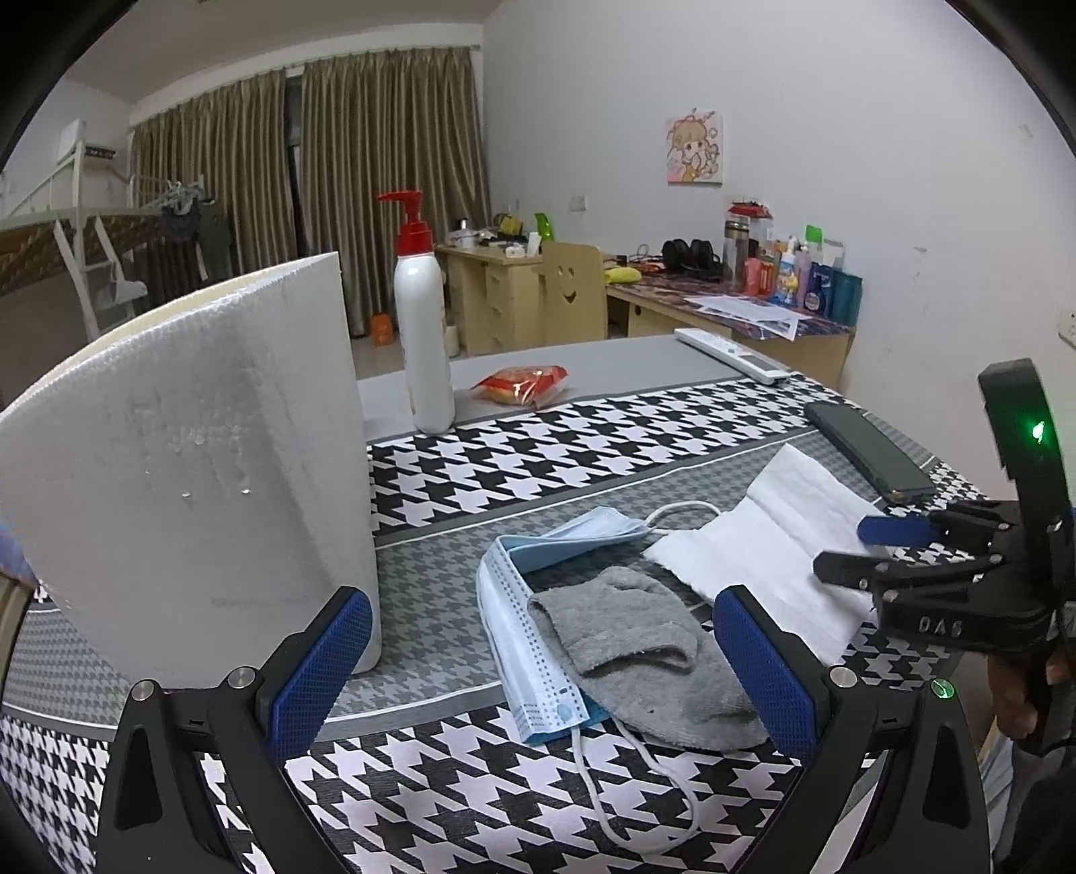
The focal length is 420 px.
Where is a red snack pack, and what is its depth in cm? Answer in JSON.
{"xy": [522, 384], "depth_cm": 37.4}
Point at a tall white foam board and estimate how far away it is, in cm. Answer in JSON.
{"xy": [202, 458], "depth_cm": 8.5}
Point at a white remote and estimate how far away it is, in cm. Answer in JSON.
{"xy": [734, 353], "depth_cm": 47.5}
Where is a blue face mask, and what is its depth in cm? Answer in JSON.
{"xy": [525, 639], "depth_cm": 15.0}
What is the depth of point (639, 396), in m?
0.40
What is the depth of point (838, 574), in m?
0.17
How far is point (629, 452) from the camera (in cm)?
31.4
